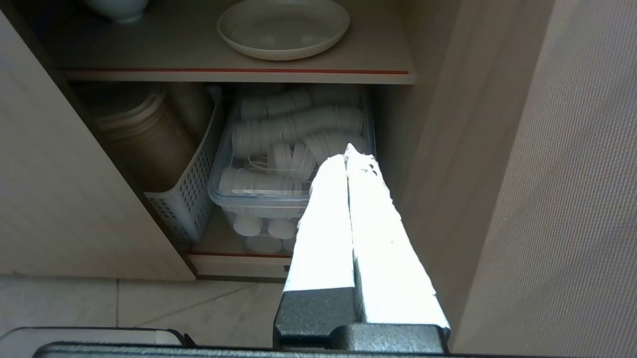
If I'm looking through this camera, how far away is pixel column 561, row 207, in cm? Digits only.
17.0
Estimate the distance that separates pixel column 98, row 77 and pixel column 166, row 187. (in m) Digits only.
0.217
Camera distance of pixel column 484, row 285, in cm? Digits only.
25.3
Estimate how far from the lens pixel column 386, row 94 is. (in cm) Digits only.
58.3
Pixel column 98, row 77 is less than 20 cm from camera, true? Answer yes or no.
no
